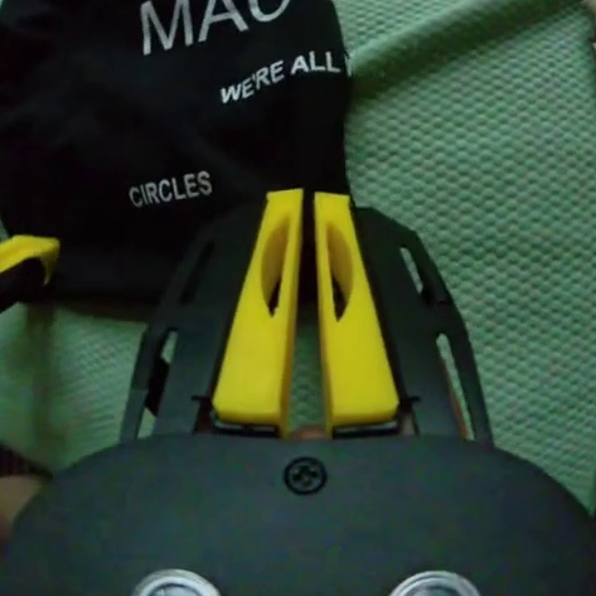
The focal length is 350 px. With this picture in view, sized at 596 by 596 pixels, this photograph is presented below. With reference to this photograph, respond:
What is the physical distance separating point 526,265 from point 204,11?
243mm

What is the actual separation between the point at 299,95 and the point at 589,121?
0.568 feet

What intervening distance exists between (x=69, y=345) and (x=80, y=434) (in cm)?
6.9

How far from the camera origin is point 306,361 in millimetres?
187

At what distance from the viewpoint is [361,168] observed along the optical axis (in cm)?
17.9

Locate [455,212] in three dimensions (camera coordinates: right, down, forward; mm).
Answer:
(84, -43, 171)

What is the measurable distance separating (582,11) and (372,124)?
0.176 meters

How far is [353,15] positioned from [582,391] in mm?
268

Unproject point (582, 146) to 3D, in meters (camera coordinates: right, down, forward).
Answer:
(0.164, -0.076, 0.146)

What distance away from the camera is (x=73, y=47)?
0.608 feet

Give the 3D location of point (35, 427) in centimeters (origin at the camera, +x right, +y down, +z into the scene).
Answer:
(-22.0, 12.3, 24.9)

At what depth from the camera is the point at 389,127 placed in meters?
0.173

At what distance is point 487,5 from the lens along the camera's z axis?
5.38 inches

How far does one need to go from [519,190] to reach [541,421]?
0.429 ft

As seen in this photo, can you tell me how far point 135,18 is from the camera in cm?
17.2

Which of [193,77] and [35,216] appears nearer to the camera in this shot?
[193,77]

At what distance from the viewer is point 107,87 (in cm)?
18.0

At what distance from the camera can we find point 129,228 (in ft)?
0.659

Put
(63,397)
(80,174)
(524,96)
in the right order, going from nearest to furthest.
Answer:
(524,96), (80,174), (63,397)

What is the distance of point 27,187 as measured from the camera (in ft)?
0.678

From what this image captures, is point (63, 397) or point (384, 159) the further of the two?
point (63, 397)

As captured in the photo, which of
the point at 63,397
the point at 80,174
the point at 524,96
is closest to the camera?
the point at 524,96
